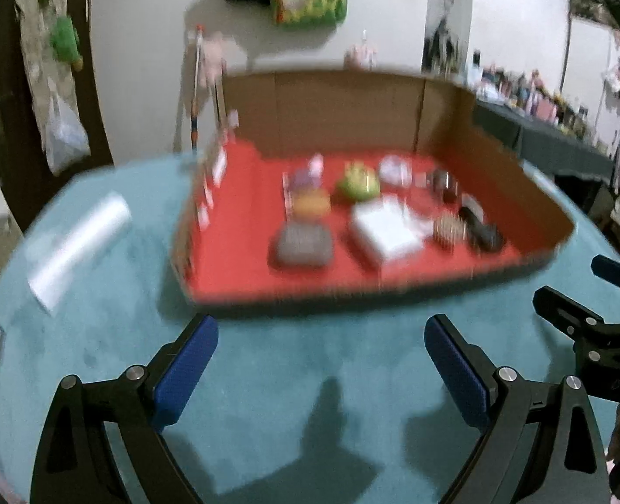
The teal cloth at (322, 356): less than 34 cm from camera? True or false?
true
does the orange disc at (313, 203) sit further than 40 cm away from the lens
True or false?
false
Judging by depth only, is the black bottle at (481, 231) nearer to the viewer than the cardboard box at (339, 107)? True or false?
true
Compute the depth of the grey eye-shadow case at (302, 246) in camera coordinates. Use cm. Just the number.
21.4
